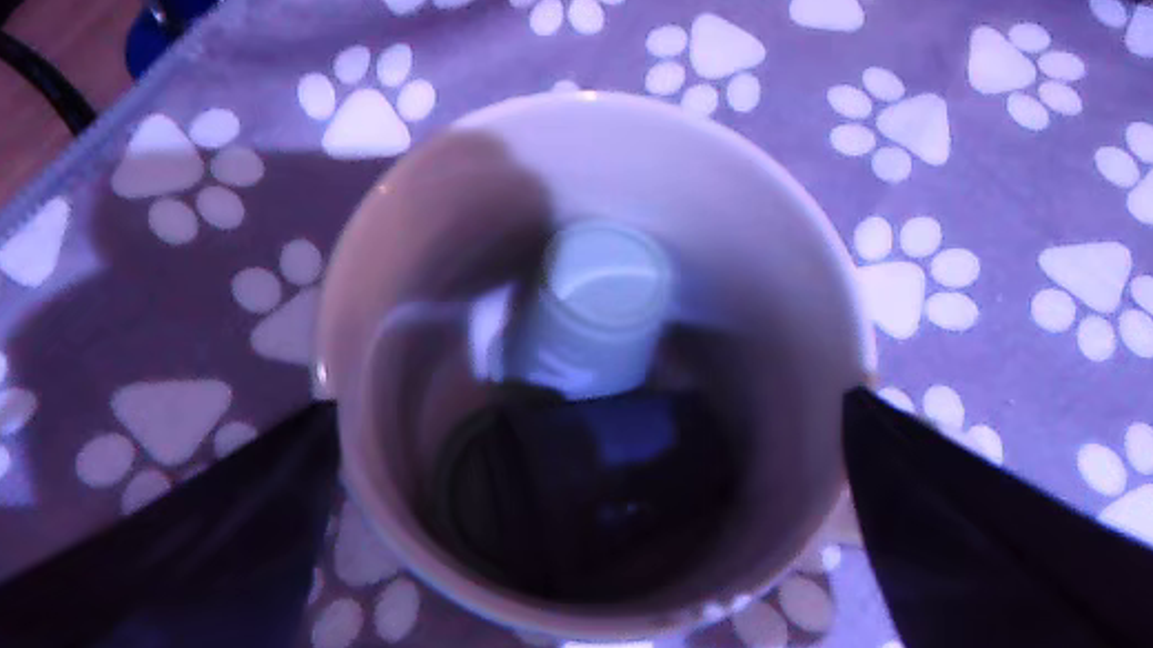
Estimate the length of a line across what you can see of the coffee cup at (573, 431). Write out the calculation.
Real size ~ 8.1 cm
Endpoints: (528, 631), (649, 101)
Apparent size = sqrt((649 - 528)**2 + (631 - 101)**2) = 544 px
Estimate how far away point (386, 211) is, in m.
0.155
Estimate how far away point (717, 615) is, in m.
0.130
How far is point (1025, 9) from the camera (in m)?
0.272
